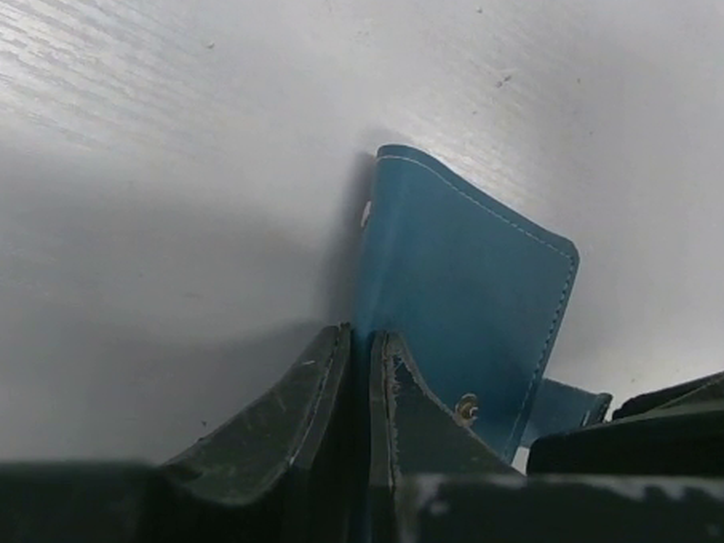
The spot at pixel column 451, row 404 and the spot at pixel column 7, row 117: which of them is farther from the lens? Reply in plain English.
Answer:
The spot at pixel column 451, row 404 is deeper.
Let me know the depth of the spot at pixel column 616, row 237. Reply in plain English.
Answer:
21.4 centimetres or so.
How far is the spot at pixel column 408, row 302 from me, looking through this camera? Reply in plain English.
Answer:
It's about 16.6 centimetres away.
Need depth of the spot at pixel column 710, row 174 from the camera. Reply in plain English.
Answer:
I'd say 23.3 centimetres.
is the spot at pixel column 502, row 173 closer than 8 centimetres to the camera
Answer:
No.
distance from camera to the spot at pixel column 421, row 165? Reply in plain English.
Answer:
Estimated at 16.6 centimetres.
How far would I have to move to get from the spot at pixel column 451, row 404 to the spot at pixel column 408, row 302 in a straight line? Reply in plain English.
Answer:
Roughly 3.1 centimetres in a straight line.
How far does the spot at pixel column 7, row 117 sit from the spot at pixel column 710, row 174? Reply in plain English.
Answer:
I'd say 21.2 centimetres.
